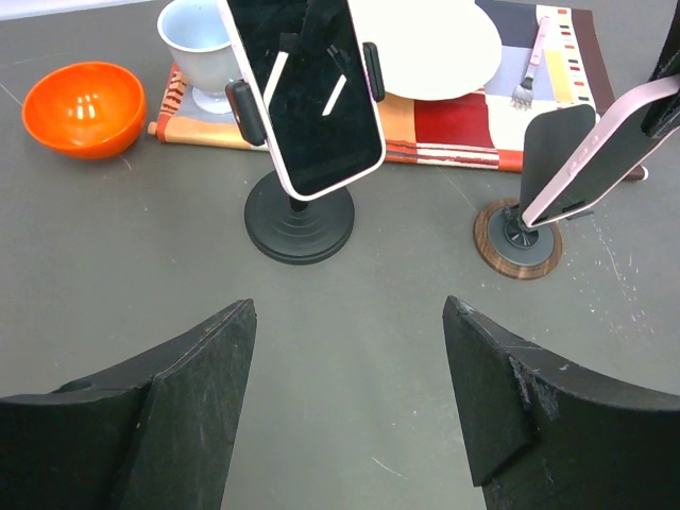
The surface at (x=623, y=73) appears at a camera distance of 556 mm.
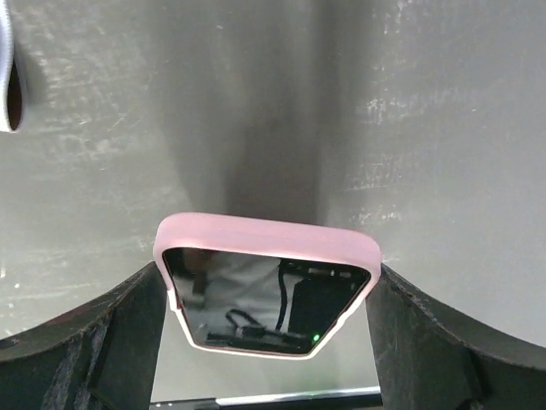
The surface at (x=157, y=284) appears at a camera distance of 130 mm.
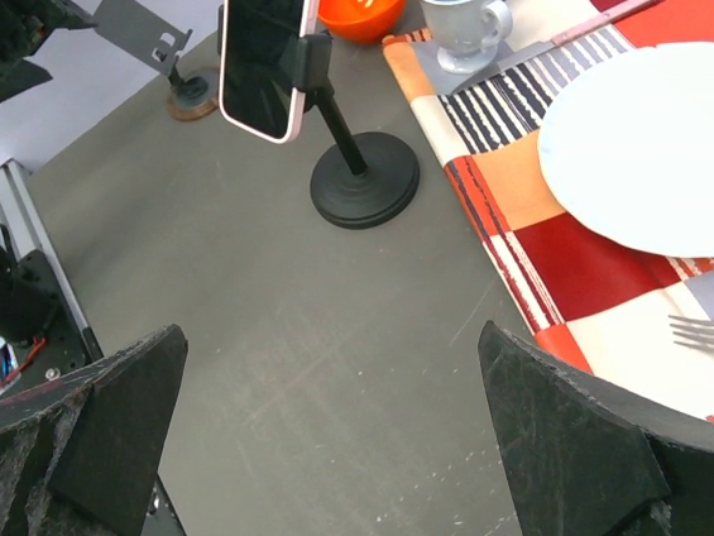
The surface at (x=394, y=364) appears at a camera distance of 413 mm.
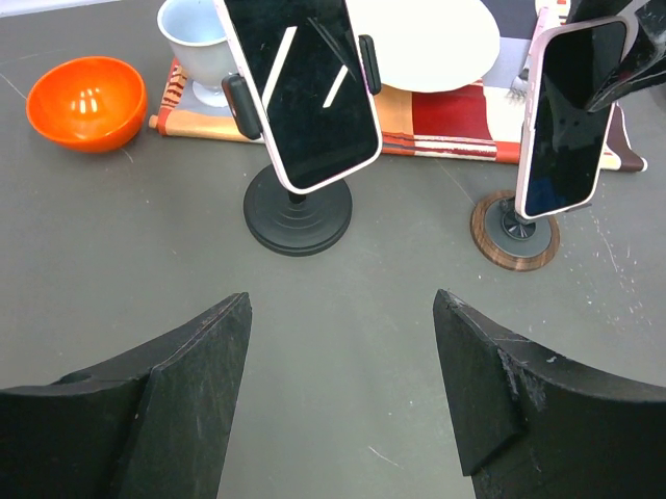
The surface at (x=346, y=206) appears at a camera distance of 419 mm.
